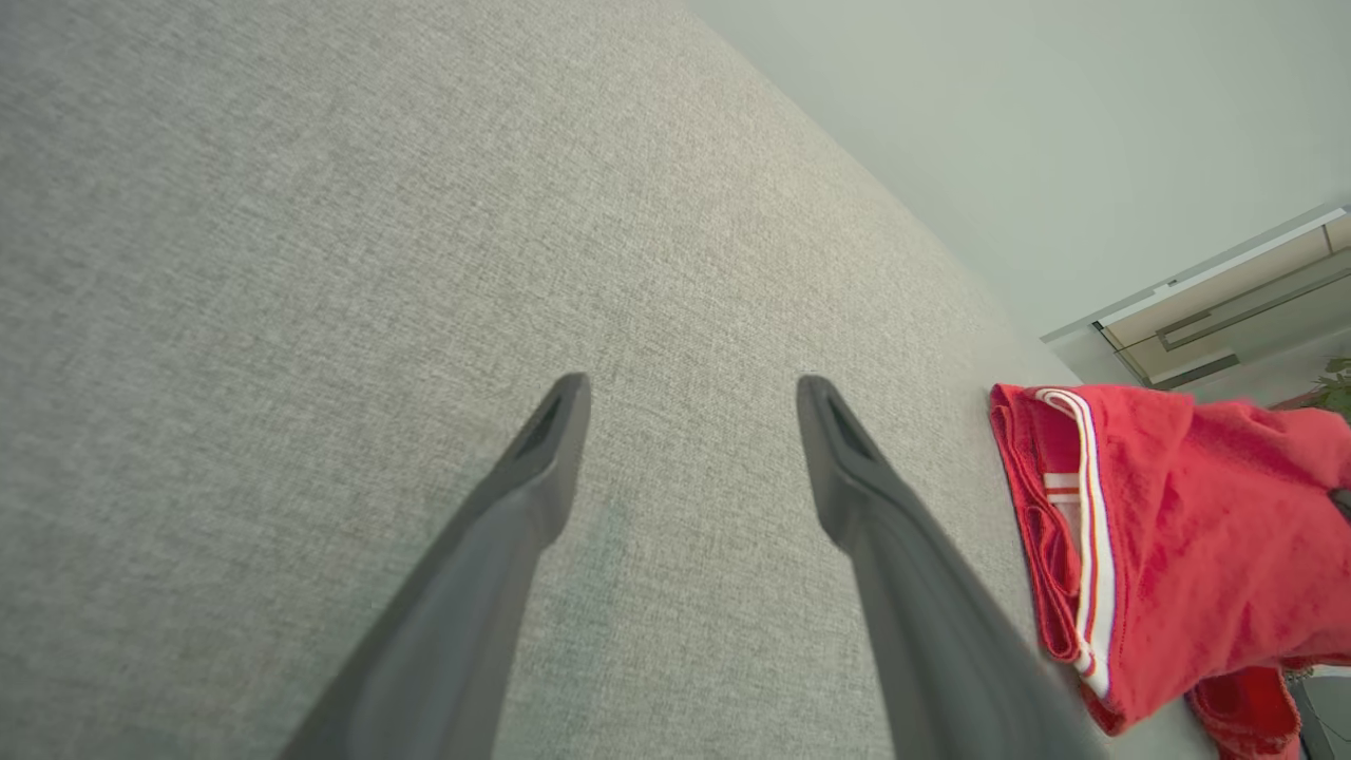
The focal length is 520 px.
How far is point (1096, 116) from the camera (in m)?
0.622
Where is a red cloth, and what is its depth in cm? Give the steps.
Position in the image: (1194, 578)
Endpoints: (1171, 394), (1171, 700)
Size in the image = 700 − 394 = 306 px
Physical size ≈ 15.7 cm
Distance from the camera = focal length × physical size ÷ size in the image = 520 × 15.7 ÷ 306 = 26.7 cm
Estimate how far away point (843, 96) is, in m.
0.659
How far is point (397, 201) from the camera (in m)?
0.131
